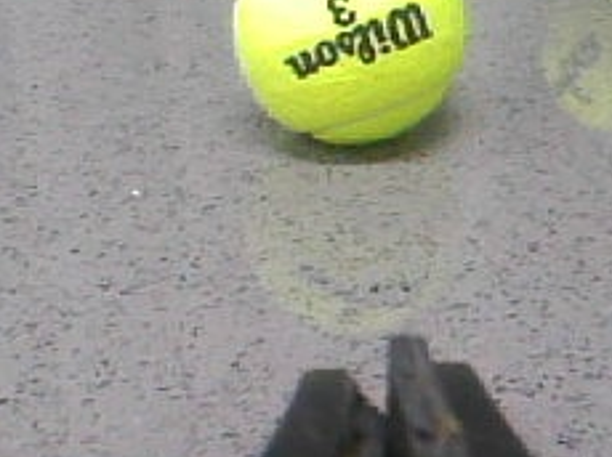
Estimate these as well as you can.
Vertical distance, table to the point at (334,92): 1 inch.
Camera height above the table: 6 inches.
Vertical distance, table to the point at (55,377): 0 inches.
